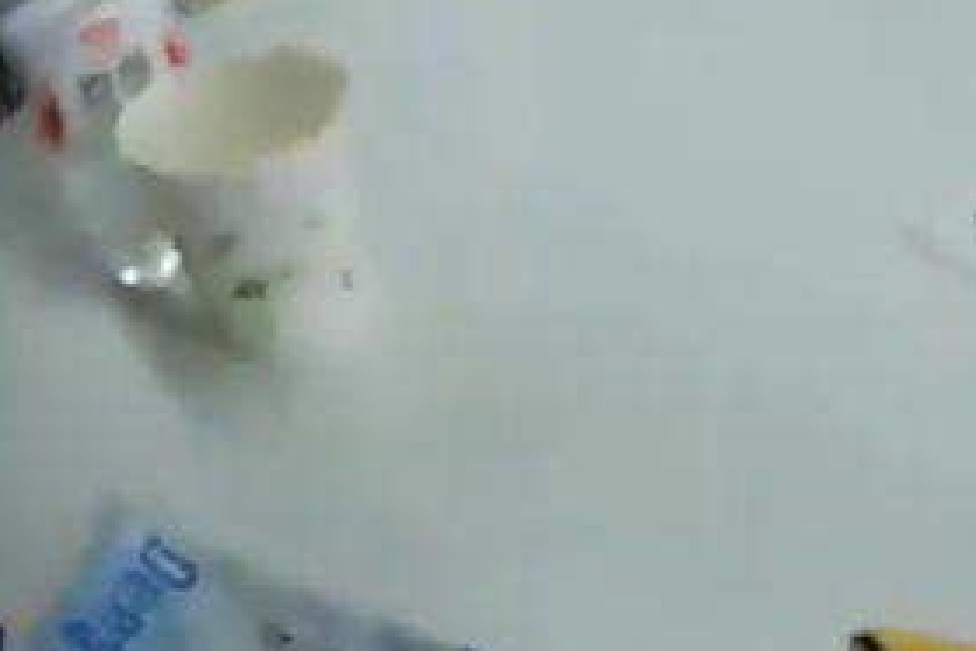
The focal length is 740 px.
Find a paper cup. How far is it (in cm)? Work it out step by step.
Location: (229, 117)
Opposite edges: (227, 62), (251, 348)
Apparent span = √((251 − 227)² + (348 − 62)²) = 287 px
True span ≈ 9.3 cm
Distance from the camera = focal length × true span / apparent span = 740 × 9.3 / 287 = 24.0 cm
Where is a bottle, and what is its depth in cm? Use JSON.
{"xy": [82, 5], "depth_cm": 19.5}
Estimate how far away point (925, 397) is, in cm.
20.0
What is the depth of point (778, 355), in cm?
22.1
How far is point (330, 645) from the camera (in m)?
0.162
